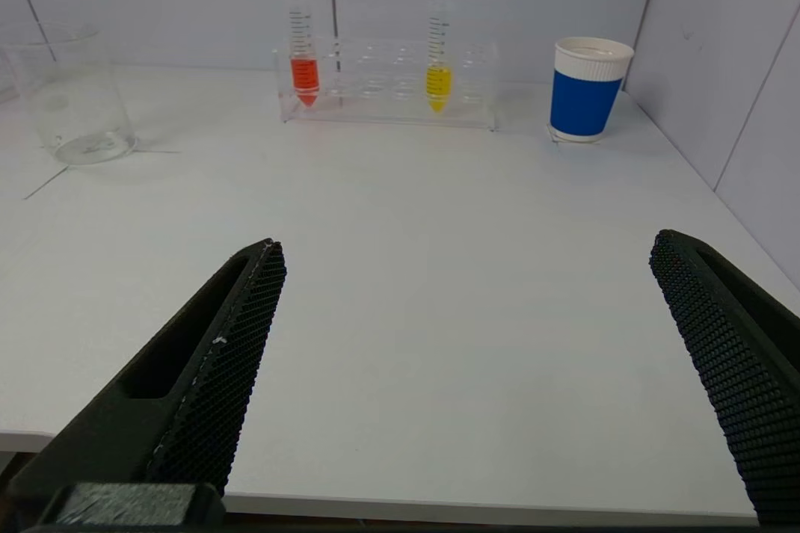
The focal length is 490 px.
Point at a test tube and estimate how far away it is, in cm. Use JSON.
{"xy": [298, 18], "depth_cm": 58.1}
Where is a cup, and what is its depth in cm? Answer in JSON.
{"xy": [591, 63], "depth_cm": 46.0}
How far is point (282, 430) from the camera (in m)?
0.237
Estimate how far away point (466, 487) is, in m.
0.217
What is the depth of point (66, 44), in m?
0.384
